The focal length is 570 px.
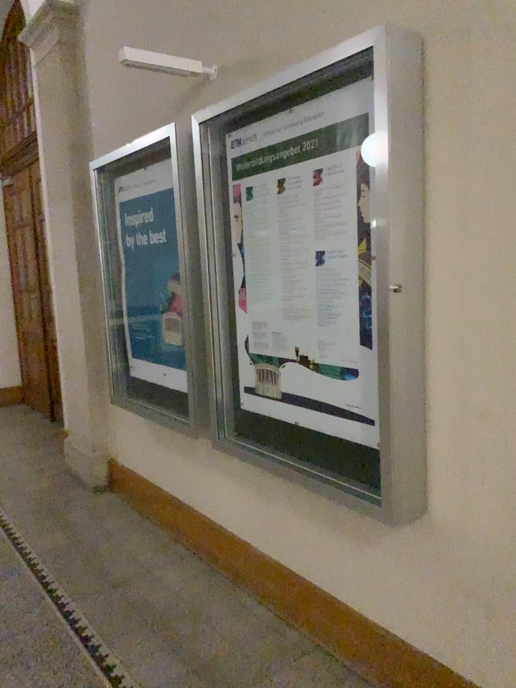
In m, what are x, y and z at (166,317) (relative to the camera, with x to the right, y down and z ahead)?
(-0.45, -0.10, 2.88)

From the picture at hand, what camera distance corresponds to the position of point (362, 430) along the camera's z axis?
1953 mm

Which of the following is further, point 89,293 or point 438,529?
point 89,293

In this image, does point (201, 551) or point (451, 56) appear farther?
point (201, 551)

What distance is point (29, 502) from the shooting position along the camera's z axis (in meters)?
3.90

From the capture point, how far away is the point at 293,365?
2240 mm

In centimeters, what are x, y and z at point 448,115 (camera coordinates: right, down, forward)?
(55, -63, 164)

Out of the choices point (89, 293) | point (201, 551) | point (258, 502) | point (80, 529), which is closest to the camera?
point (258, 502)

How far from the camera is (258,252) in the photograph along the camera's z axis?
234 centimetres

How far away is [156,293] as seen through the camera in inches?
124

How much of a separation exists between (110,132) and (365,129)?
2266mm

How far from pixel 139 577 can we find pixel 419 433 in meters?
1.78

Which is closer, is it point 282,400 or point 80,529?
point 282,400

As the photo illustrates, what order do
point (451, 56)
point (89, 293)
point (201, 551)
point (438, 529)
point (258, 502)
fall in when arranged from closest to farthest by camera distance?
point (451, 56) < point (438, 529) < point (258, 502) < point (201, 551) < point (89, 293)

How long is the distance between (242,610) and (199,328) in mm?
1288

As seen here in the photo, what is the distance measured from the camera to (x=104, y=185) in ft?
11.1

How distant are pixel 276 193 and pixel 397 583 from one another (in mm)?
1481

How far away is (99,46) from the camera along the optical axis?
3604 mm

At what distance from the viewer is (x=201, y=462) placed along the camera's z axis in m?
3.09

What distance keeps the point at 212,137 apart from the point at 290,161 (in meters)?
0.53

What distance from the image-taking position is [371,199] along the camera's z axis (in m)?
1.73

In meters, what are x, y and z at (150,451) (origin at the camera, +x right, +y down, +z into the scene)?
(-0.67, 0.72, 3.59)

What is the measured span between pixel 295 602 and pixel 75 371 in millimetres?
2596
